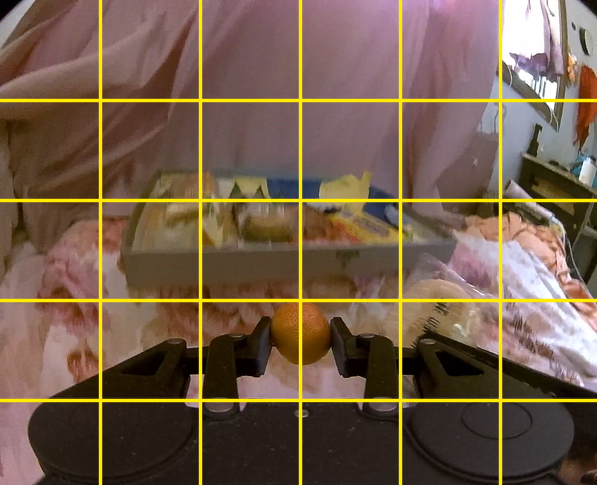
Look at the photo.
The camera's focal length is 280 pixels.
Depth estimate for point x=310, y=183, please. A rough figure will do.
48 cm
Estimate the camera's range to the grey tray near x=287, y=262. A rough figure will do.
23 cm
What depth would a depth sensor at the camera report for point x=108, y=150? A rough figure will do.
30 cm
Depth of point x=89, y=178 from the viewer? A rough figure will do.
30 cm
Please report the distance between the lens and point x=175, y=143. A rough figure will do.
41 cm
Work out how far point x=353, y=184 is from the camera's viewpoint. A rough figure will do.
49 cm
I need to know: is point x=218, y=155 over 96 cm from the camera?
No
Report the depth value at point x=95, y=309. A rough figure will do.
21 cm
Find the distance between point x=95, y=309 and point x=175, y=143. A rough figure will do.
32 cm
